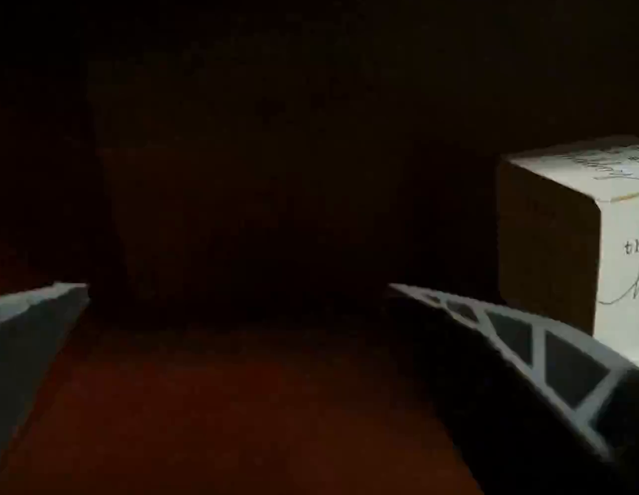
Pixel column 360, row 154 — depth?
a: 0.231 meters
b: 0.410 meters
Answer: b
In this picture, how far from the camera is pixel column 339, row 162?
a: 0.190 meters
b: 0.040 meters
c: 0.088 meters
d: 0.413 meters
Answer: d
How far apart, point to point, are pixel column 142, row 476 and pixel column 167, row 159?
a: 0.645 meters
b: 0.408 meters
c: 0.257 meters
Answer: c
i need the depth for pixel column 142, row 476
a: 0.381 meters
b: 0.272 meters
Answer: b
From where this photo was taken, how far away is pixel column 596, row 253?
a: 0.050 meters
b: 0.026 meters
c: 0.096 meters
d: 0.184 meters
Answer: d
